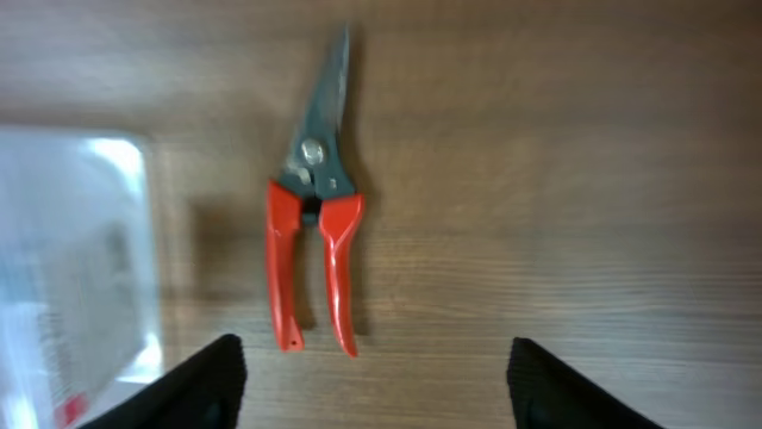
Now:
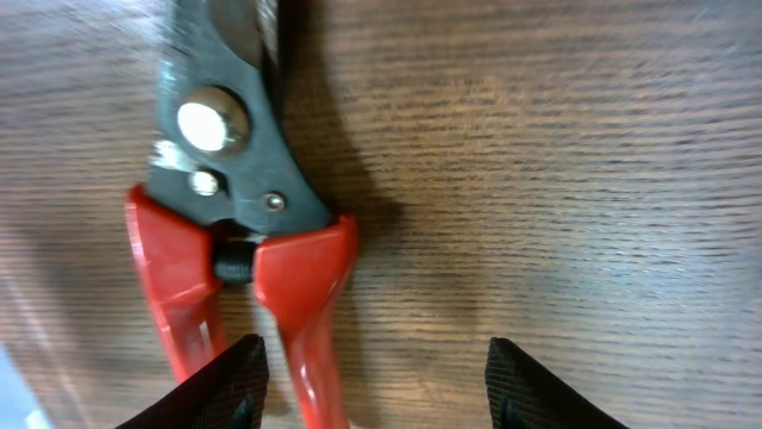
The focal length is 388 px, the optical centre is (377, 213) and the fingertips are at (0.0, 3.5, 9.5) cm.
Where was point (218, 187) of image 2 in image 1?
[310, 181]
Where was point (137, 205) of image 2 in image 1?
[271, 184]
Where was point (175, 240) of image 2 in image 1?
[286, 201]
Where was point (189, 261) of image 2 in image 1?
[291, 211]
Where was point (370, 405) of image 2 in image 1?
[365, 316]
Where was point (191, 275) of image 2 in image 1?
[291, 217]
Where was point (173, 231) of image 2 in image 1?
[286, 197]
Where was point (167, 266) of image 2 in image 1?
[281, 211]
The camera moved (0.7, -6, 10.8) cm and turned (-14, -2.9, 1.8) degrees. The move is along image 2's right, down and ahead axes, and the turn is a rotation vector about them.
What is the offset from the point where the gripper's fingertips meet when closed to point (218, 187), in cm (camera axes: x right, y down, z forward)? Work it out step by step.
Same point in image 1: (310, 181)
Lens distortion: small
Without the rotation = (310, 181) rotated by (14, 2.9, -1.8) degrees = (325, 84)
Shift in x = 325 - 218 = 107 px
Pixels from centre = 325 - 377 = -52 px
Depth = (focal length · move right - pixels from centre · move ahead) / shift = (388 · 0.7 - (-52) · 10.8) / 107 = (271.6 - (-561.6)) / 107 = 833.2 / 107 = 7.8 cm
Right of the camera = (x - centre x) · depth / focal length = (218 - 377) · 7.8 / 388 = -3.2 cm
Down from the camera = (y - centre y) · depth / focal length = (187 - 213) · 7.8 / 388 = -0.5 cm
From the fingertips = (right, down, depth) - fingertips = (-3.2, -0.5, 7.8) - (0.0, 3.5, 9.5) = (-3.2, -4.0, -1.7) cm
Would the fingertips close on that exact spot? no
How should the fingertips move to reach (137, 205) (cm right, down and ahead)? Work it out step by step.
Same point in image 1: (271, 184)
Lens distortion: small
Without the rotation = (271, 184) rotated by (14, 2.9, -1.8) degrees = (285, 89)
Shift in x = 285 - 137 = 148 px
Pixels from centre = 285 - 377 = -92 px
Depth = (focal length · move right - pixels from centre · move ahead) / shift = (388 · 0.7 - (-92) · 10.8) / 148 = (271.6 - (-993.6)) / 148 = 1265.2 / 148 = 8.5 cm
Right of the camera = (x - centre x) · depth / focal length = (137 - 377) · 8.5 / 388 = -5.3 cm
Down from the camera = (y - centre y) · depth / focal length = (205 - 213) · 8.5 / 388 = -0.2 cm
From the fingertips = (right, down, depth) - fingertips = (-5.3, -0.2, 8.5) - (0.0, 3.5, 9.5) = (-5.3, -3.7, -1.0) cm
Would the fingertips close on that exact spot? no
